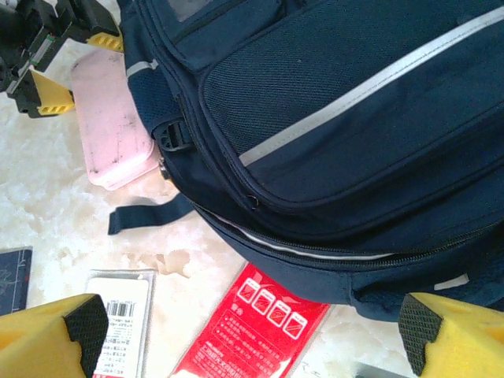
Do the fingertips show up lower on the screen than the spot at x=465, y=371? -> no
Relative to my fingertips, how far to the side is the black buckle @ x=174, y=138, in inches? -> left: 2.9
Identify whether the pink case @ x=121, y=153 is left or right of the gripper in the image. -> left
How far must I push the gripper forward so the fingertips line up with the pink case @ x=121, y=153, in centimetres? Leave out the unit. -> 25.9
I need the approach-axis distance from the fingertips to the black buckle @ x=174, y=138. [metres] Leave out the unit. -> 0.217
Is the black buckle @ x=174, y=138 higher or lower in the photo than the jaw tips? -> higher
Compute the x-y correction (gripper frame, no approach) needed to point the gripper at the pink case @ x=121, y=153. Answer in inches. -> left: 5.7, then down: 1.5
